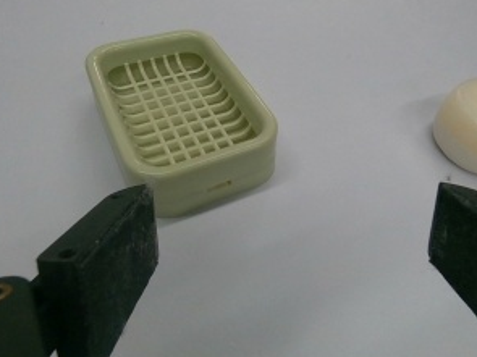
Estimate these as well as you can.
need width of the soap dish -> The soap dish: about 3.3 in.
